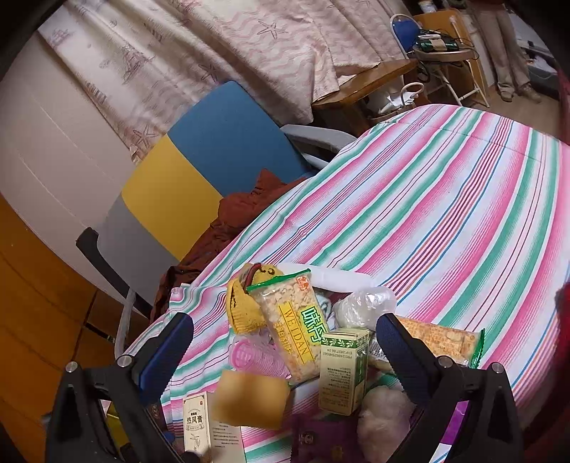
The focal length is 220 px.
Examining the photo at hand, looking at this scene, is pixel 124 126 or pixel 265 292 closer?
pixel 265 292

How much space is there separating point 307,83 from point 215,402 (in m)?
1.004

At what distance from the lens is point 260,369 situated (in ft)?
0.606

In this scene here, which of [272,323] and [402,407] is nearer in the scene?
[402,407]

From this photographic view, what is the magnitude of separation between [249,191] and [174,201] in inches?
13.34

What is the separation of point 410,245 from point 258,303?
176 millimetres

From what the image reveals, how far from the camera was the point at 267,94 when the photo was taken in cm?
76.1

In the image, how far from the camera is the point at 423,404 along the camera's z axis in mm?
52

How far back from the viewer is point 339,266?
267 mm

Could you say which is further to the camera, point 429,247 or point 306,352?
point 429,247

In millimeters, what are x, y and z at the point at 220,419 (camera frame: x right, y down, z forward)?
(-58, 156, 151)

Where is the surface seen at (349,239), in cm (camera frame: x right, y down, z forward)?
(8.6, -1.3, 28.2)

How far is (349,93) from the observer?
614 mm

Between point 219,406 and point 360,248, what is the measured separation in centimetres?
23.6

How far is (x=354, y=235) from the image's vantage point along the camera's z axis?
28.0cm

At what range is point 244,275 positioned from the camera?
219mm

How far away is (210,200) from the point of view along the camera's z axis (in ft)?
2.882

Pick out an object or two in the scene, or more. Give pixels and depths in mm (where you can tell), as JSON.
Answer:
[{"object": "green-and-cream carton", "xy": [342, 370], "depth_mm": 144}, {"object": "yellow sponge", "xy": [249, 399], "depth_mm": 161}, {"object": "WEIDAN snack bag", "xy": [294, 329], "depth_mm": 181}, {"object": "wooden table", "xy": [363, 86], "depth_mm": 599}, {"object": "cream box", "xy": [196, 424]}, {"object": "pink hair roller", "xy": [255, 356], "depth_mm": 187}]
